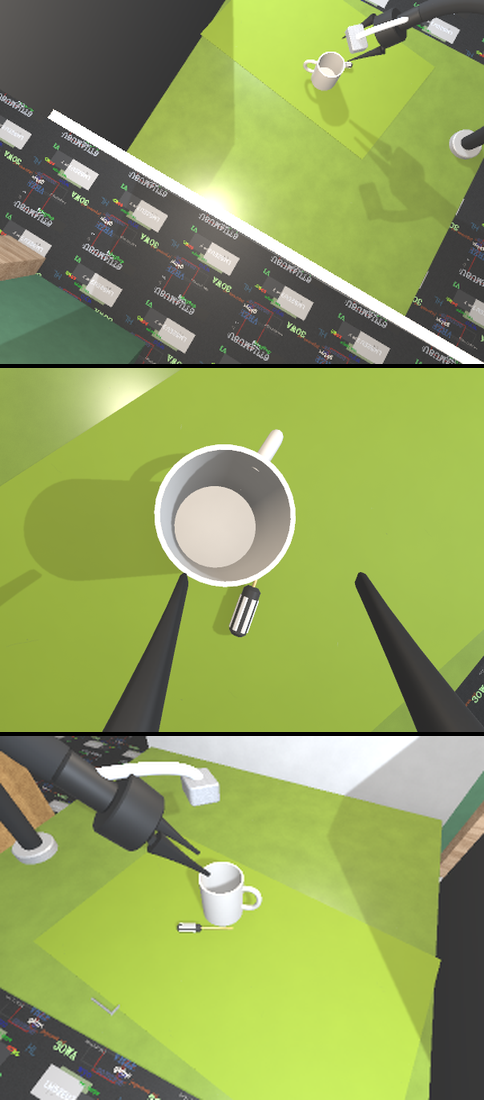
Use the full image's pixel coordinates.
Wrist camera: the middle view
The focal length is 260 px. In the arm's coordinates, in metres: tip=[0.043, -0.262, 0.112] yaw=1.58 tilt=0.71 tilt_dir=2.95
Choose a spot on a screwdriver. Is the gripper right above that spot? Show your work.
Screwdriver: at (244, 611)
Going straight down, the gripper lands at: (226, 558)
Gap right in the image ≈ 0.015 m
Gap up in the image ≈ -0.045 m
Image right, in the arm's axes = (cos(yaw), sin(yaw)) = (cos(1.58), sin(1.58)) = (-0.009, 1.000)
Image up, in the arm's axes = (-sin(yaw), cos(yaw)) = (-1.000, -0.009)
Move = gap right * image right + gap up * image up = 0.015 * (-0.009, 1.000) + (-0.045) * (-1.000, -0.009) = (0.045, 0.015) m
Goal = tip + move = (0.043, -0.262) + (0.045, 0.015) = (0.088, -0.247) m
Distance to move = sqrt(0.045^2 + 0.015^2) = 0.047 m
Lined up (within 0.02 m)? 0.047 >= 0.02, so no
